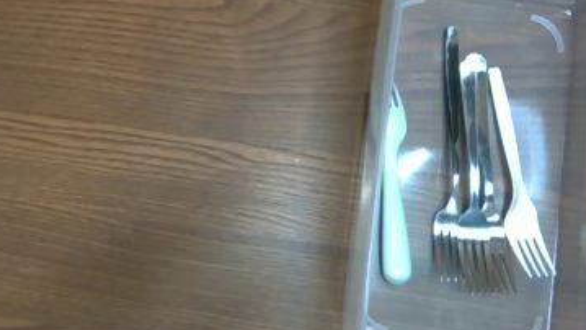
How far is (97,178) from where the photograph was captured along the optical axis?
0.410 metres

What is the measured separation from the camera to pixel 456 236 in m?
0.426

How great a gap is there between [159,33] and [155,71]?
0.032m

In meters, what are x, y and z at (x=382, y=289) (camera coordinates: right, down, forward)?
(0.068, 0.097, 0.419)

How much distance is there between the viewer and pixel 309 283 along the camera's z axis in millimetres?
415

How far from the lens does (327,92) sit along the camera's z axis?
439 mm

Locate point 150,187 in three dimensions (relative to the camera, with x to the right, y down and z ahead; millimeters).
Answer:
(-113, 18, 413)

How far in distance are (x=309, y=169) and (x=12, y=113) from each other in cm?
24.5

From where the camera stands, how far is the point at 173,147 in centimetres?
42.0

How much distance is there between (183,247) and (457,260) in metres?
0.214

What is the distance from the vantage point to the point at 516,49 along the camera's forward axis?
0.459 meters

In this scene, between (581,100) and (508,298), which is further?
(581,100)

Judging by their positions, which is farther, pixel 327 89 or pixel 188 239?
pixel 327 89

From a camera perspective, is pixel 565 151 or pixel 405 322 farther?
pixel 565 151

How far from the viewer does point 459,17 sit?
45.8 cm

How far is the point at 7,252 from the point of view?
1.294 ft

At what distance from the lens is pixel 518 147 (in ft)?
1.466

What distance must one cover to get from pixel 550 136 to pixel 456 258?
129 mm

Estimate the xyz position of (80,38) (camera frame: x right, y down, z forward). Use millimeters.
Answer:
(-176, -105, 425)

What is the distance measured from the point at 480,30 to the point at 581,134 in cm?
11.8

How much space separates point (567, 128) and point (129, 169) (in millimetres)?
356
